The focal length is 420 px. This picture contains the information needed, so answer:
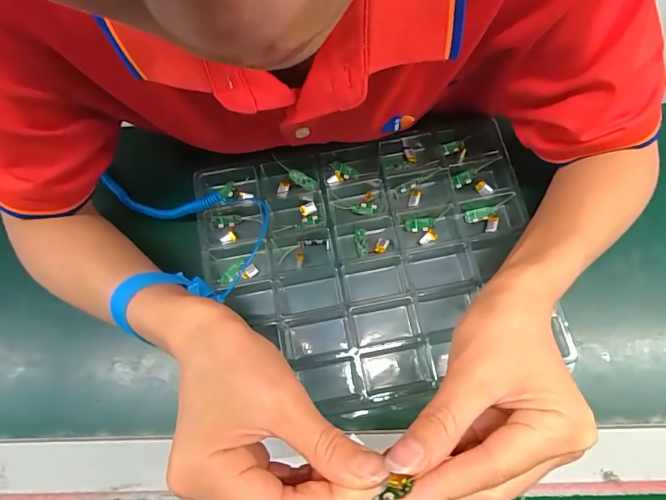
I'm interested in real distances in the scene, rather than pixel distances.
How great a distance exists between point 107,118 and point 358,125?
0.185 metres

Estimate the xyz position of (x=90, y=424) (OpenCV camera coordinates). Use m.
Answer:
(-0.205, 0.148, 0.356)

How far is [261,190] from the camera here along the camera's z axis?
1.309 feet

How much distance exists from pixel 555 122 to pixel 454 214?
11.9 cm

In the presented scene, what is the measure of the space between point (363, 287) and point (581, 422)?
241 millimetres

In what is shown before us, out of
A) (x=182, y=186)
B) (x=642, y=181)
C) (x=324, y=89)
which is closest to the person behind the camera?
(x=324, y=89)

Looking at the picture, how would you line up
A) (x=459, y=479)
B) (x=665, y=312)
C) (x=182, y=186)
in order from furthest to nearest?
1. (x=182, y=186)
2. (x=665, y=312)
3. (x=459, y=479)

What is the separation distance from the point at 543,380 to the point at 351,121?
224 mm

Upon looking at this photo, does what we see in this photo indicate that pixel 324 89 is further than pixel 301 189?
No

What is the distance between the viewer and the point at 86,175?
0.313 m

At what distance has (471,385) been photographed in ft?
0.607

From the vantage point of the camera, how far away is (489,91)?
0.335 meters

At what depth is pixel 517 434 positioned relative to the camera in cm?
17.5

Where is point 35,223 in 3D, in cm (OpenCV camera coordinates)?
(-21.8, -2.0, 30.8)

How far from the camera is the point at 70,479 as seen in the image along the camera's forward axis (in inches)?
13.57

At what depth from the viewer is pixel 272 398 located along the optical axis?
19.0cm

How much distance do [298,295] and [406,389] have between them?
4.89 inches

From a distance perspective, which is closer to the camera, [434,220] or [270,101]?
[270,101]

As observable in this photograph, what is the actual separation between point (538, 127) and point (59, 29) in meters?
0.315

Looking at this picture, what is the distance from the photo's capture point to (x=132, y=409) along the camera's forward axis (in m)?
0.361

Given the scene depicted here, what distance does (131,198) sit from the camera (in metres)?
0.409

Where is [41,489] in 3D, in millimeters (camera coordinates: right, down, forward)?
(-238, 195, 342)
